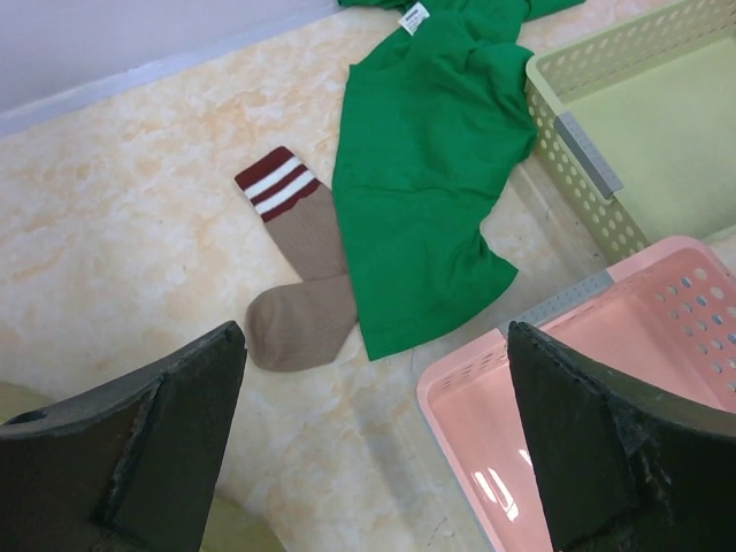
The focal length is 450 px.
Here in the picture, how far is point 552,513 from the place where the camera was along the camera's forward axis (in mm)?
111

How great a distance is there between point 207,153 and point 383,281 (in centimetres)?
24.6

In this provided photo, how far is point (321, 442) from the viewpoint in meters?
0.370

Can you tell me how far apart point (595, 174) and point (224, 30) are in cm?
43.9

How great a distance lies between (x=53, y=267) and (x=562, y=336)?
18.95 inches

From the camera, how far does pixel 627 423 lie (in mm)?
78

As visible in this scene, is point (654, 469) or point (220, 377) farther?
point (220, 377)

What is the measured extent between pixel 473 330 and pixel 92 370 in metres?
0.345

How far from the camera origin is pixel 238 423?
1.246 feet

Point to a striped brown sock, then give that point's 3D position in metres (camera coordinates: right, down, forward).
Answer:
(301,289), at (-0.066, 0.011, 0.413)

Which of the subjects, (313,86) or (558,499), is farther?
(313,86)

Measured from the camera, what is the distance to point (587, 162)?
353 mm

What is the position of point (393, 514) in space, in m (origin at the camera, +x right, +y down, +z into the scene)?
(0.016, 0.185, 0.348)

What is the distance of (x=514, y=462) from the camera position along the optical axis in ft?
1.088

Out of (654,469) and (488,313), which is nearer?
(654,469)

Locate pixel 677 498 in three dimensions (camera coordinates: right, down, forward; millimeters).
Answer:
(44, 32, 65)

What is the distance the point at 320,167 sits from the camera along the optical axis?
46.2cm

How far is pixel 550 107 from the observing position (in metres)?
0.373
